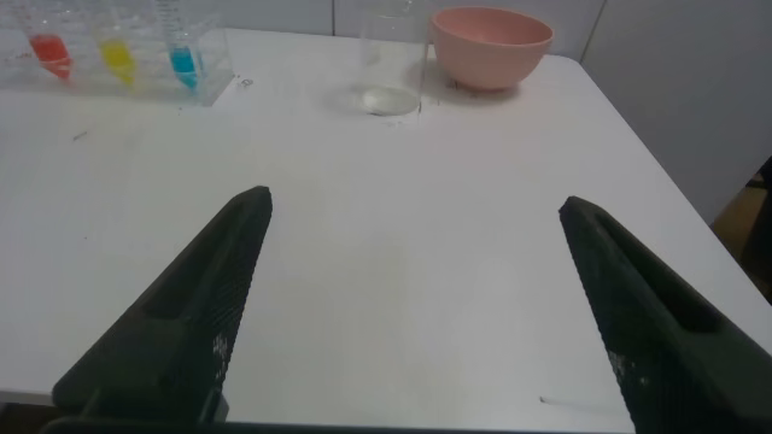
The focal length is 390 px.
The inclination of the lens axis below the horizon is 43 degrees.
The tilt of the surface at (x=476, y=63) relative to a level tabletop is 68 degrees.
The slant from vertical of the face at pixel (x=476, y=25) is 29 degrees.
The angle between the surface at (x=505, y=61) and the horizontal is 71 degrees.
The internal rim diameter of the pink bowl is 143 mm.
